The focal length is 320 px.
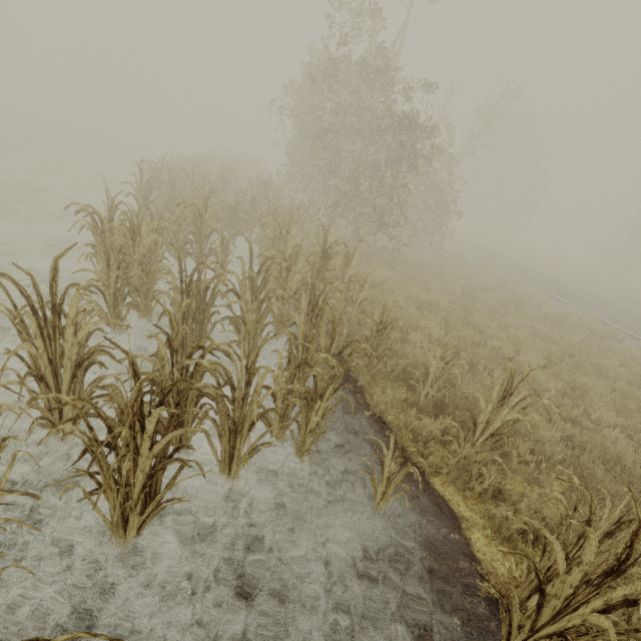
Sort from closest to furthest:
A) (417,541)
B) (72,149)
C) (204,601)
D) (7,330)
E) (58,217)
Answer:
(204,601), (417,541), (7,330), (58,217), (72,149)

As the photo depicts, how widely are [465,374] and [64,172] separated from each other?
17598 millimetres

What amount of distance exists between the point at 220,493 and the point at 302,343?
175cm

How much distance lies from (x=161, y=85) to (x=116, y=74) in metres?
23.2

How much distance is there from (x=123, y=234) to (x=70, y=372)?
10.4 ft

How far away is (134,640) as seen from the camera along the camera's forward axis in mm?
2211

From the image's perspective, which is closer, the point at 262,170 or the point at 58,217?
the point at 58,217

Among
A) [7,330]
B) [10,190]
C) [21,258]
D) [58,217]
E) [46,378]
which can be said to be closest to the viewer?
[46,378]

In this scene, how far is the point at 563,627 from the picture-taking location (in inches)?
76.0

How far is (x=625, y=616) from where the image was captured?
267cm

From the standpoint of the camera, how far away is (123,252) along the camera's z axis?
5551mm

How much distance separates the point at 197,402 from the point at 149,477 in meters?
0.89

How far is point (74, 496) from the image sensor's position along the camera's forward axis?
9.56ft

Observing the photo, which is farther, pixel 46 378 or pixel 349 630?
pixel 46 378

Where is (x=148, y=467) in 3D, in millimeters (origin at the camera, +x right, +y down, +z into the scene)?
(-1224, 1045, 2283)

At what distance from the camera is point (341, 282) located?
169 inches

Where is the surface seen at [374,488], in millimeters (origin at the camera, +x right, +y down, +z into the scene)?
(571, 1787, 3414)

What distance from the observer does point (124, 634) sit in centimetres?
222

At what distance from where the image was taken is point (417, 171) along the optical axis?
39.6 ft

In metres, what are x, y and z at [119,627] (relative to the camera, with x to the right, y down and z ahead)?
(-1.41, 2.16, 2.25)

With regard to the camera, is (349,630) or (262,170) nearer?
(349,630)
